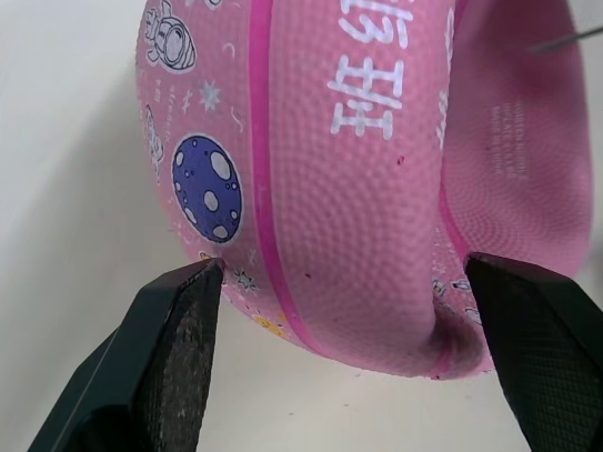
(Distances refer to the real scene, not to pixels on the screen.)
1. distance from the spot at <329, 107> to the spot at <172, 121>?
approximately 4.9 cm
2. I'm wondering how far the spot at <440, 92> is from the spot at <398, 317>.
approximately 4.0 cm
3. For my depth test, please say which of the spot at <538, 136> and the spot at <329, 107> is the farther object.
the spot at <538, 136>
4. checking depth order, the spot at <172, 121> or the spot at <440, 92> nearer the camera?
the spot at <440, 92>
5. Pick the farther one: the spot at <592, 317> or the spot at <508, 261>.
the spot at <508, 261>
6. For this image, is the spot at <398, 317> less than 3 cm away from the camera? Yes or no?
no
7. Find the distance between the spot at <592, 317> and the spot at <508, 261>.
approximately 2.5 cm
